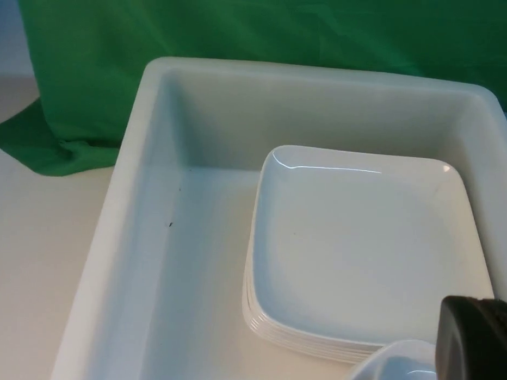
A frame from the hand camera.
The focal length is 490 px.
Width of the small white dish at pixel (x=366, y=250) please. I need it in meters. 0.239 m.
